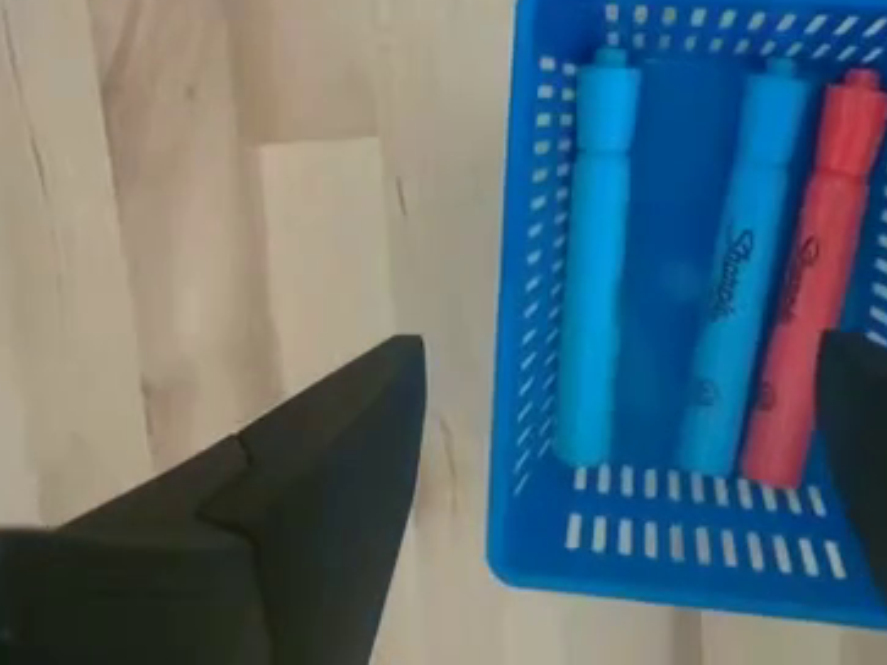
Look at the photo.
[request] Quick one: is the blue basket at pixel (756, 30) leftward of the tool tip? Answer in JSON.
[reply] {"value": false}
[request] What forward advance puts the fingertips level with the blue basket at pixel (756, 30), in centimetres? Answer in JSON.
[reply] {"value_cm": 10.9}
